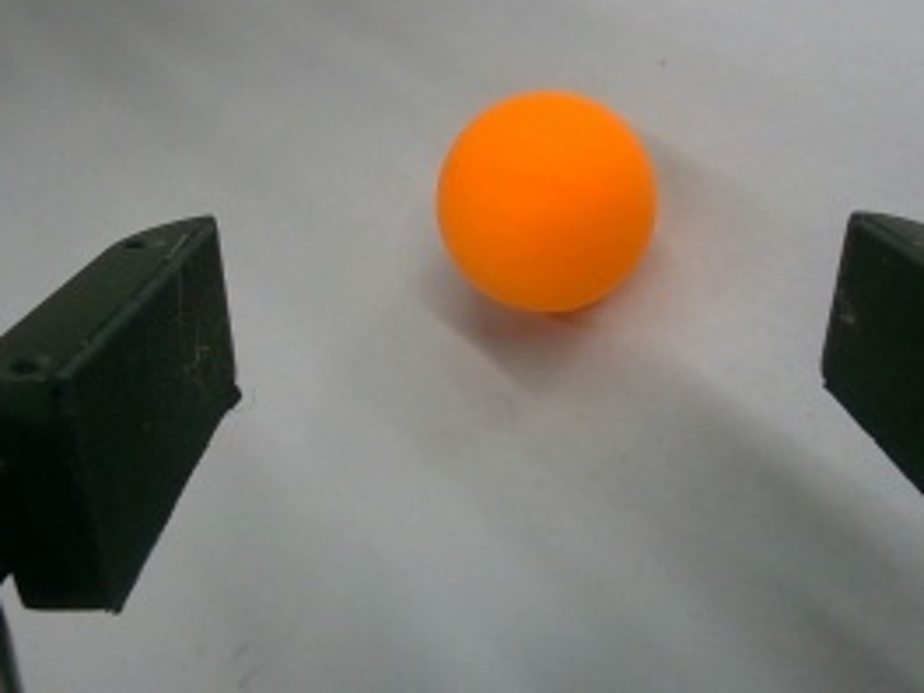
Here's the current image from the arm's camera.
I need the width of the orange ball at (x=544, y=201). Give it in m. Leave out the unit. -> 0.04
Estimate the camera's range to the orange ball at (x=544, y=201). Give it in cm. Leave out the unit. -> 13
